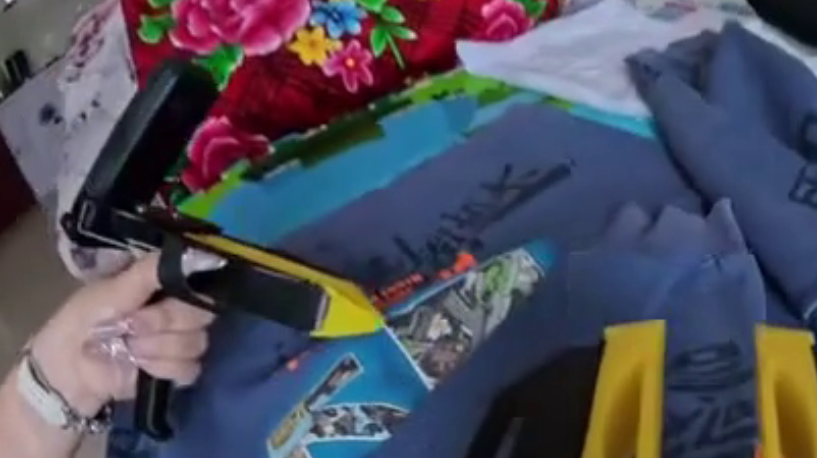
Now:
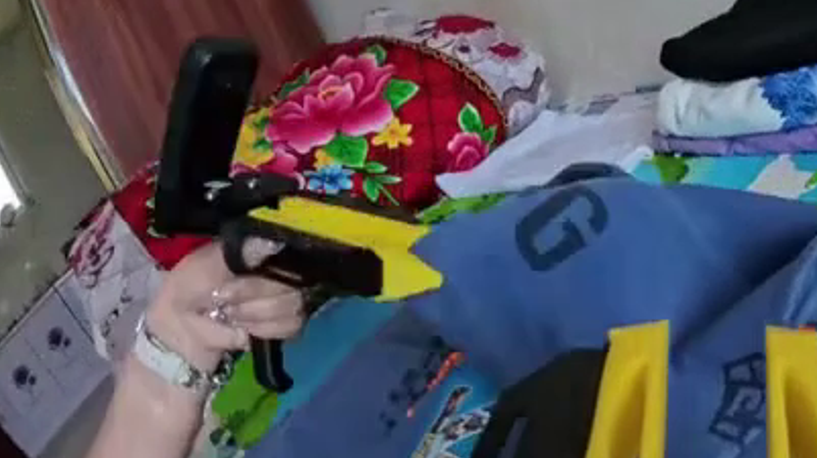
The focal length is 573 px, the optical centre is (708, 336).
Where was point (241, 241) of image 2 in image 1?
moved
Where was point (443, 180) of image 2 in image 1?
[464, 47]
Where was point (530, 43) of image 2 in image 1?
out of view
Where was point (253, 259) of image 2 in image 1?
moved
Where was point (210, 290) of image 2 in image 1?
moved
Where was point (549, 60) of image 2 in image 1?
out of view
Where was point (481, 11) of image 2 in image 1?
out of view
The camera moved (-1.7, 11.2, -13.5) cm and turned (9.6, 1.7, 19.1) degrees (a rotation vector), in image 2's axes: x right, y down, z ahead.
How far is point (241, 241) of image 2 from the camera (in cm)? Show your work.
In image 1: it moved, so can't triangulate
Estimated depth ≈ 21.5 cm
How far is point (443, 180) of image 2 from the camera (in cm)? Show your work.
In image 1: (464, 47)
Lens distortion: too large to triangulate
Estimated depth ≈ 87.5 cm
